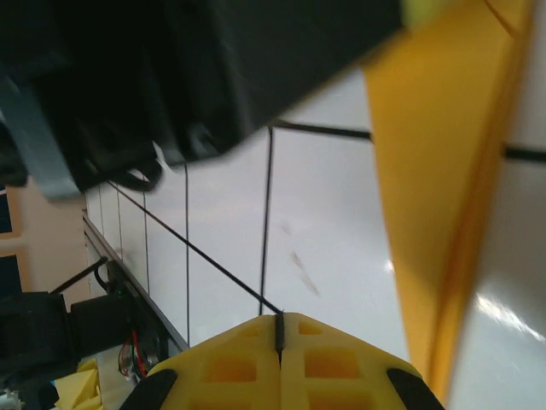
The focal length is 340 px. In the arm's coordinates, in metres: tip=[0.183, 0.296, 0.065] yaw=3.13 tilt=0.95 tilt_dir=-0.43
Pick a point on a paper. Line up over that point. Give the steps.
Paper: pixel (435, 171)
Spot straight below the gripper: (392, 286)
Error right in the image ~ 0.015 m
Error up in the image ~ 0.043 m
Image right, in the arm's axes = (cos(yaw), sin(yaw)) = (cos(3.13), sin(3.13)) = (-1.000, 0.012)
Image up, in the arm's axes = (-sin(yaw), cos(yaw)) = (-0.012, -1.000)
Move = error right * image right + error up * image up = 0.015 * (-1.000, 0.012) + 0.043 * (-0.012, -1.000) = (-0.016, -0.043) m
Target = tip + move = (0.183, 0.296) + (-0.016, -0.043) = (0.167, 0.253) m
Distance to move = sqrt((-0.016)**2 + (-0.043)**2) = 0.046 m
Lined up before the move (within 0.02 m)? 0.046 >= 0.02, so no
